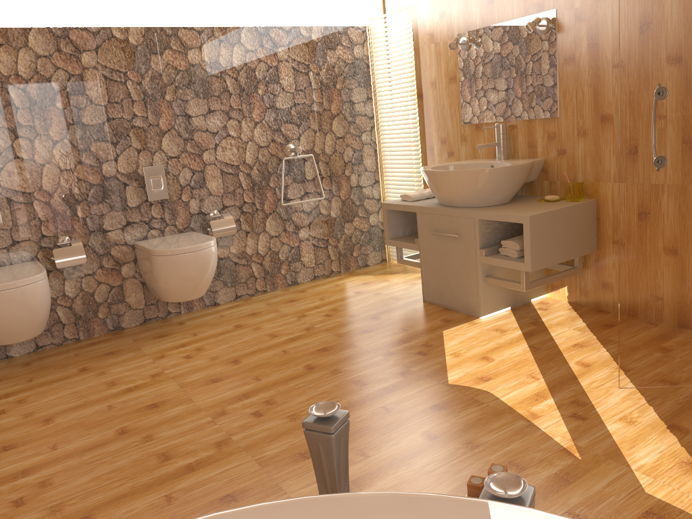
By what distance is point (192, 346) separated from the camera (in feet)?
10.4

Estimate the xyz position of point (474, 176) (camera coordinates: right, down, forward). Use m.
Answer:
(0.64, -0.42, 3.01)

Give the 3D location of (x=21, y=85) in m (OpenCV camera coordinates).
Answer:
(-1.68, -0.90, 3.11)

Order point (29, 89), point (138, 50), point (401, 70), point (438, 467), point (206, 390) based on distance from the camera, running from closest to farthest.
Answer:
1. point (438, 467)
2. point (206, 390)
3. point (29, 89)
4. point (138, 50)
5. point (401, 70)

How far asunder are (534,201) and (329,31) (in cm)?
188

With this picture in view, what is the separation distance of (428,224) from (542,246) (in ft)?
2.37

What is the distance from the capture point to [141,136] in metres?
3.47

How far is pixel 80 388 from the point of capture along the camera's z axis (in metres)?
2.77

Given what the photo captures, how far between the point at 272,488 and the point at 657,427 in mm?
1259

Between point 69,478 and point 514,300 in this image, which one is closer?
point 69,478

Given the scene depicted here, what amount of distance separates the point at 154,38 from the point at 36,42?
2.02 feet

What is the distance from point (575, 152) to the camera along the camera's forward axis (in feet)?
9.96

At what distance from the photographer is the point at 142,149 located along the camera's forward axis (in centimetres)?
348

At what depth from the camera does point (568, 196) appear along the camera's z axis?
3005 mm

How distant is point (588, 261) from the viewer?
10.2 ft

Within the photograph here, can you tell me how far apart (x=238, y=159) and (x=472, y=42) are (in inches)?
62.3

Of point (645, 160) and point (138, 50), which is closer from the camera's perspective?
point (645, 160)

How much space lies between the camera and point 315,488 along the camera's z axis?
1.81 m

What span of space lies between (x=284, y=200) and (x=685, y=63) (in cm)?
260

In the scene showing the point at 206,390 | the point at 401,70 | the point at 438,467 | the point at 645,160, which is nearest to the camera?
the point at 438,467

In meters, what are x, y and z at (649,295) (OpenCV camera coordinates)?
(1.06, 0.13, 2.10)

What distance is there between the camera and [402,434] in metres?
2.07

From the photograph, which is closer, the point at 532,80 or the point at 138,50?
the point at 532,80
